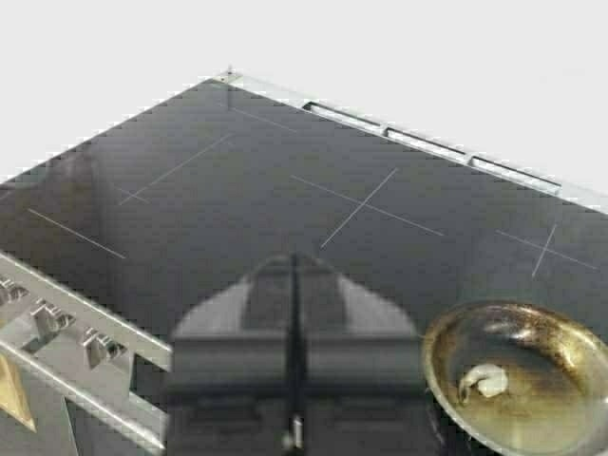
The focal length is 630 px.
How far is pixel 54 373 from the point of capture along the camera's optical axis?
66.6 centimetres

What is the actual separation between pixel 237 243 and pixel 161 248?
8.2 centimetres

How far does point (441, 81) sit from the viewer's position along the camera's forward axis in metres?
0.90

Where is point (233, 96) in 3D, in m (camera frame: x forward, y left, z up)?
(1.001, 0.112, 0.240)

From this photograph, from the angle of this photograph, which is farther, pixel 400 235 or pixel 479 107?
pixel 479 107

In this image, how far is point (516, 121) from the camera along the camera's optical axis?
0.87m

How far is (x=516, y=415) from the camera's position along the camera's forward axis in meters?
0.54

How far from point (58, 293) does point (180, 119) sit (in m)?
0.39

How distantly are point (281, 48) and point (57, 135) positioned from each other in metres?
0.37

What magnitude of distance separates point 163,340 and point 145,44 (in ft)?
2.33

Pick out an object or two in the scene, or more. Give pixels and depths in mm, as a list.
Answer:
- pan [532,380]: 583 mm

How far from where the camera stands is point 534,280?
2.277ft

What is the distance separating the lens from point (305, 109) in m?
0.99

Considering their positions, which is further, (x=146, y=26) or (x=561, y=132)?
(x=146, y=26)

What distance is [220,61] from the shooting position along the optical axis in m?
1.08

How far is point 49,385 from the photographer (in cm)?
69.9

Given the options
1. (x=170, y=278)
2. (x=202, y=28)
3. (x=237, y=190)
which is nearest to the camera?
(x=170, y=278)

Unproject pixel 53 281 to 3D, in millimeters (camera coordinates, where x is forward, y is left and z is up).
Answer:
(623, 247, -34)
